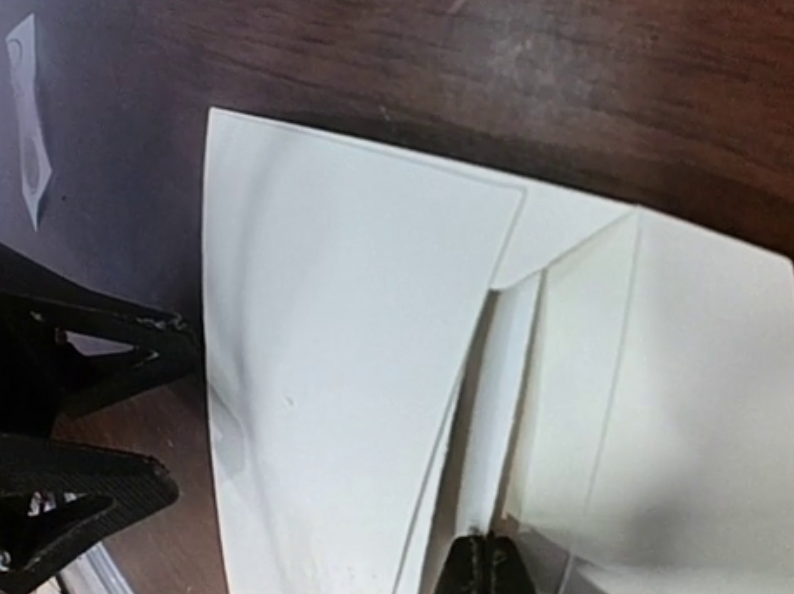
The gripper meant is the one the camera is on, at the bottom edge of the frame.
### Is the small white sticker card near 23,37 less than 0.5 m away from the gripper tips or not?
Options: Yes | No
Yes

